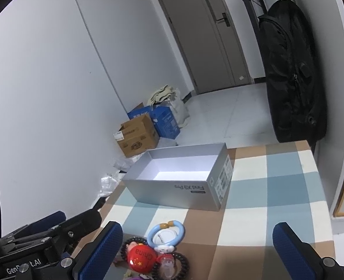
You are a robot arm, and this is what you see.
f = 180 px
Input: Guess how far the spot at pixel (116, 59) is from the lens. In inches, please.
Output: 57.9 in.
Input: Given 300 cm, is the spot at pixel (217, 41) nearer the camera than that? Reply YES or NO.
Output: YES.
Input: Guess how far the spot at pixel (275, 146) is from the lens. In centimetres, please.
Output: 31.7 cm.
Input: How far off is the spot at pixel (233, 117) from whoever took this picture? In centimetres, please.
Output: 152.9 cm.
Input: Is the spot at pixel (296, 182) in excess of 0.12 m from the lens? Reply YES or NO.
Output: YES.
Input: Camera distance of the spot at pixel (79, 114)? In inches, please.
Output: 44.2 in.
